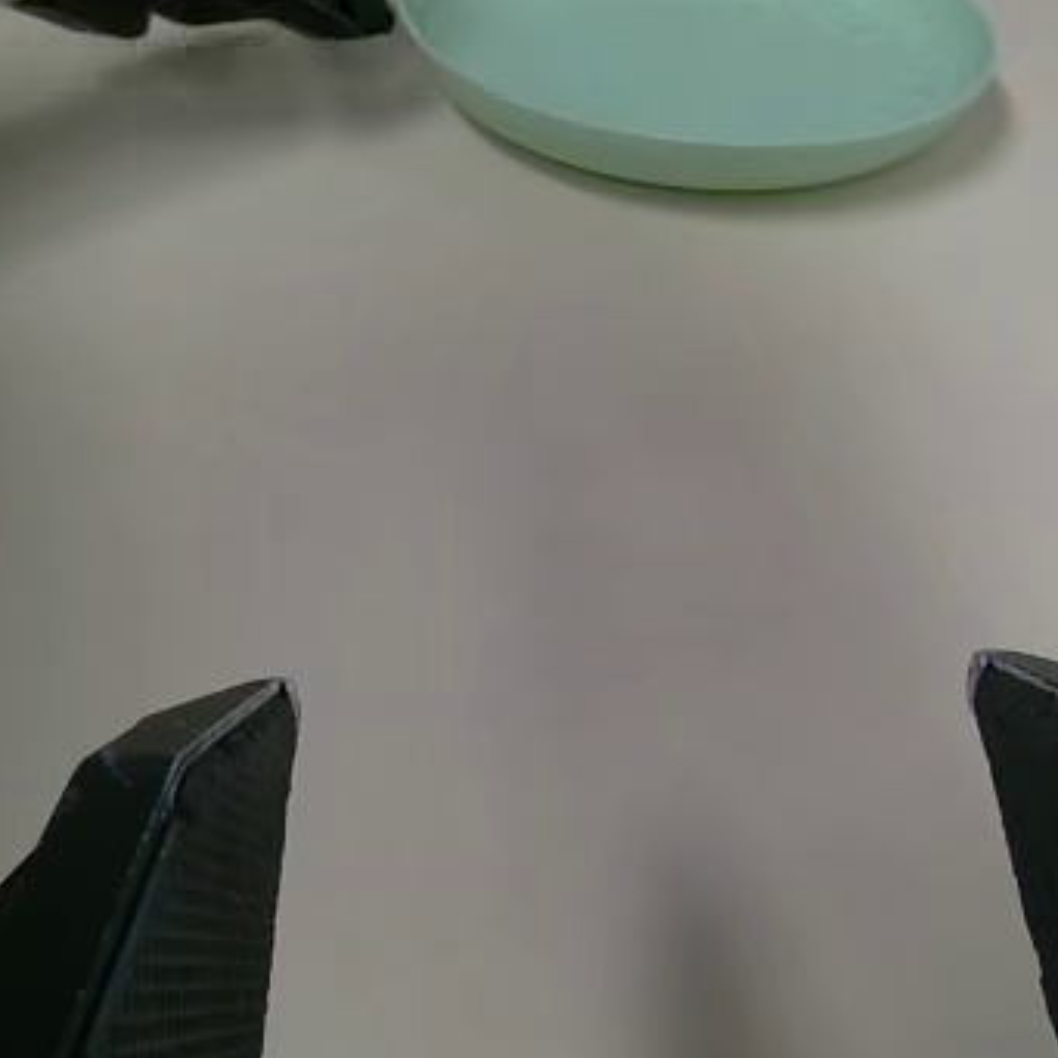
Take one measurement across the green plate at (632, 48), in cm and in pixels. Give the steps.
True size ≈ 18.7 cm
Edges: (423, 48), (991, 48)
Apparent size = 991 − 423 = 568 px
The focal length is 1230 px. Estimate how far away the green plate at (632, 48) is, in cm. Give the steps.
Depth = focal length × true size ÷ apparent size = 1230 × 18.7 ÷ 568 = 40.5 cm
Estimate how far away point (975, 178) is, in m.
0.371
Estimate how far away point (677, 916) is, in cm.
19.6
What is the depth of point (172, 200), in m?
0.349
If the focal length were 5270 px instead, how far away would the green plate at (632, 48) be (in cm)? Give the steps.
Depth = focal length × true size ÷ apparent size = 5270 × 18.7 ÷ 568 = 173.5 cm
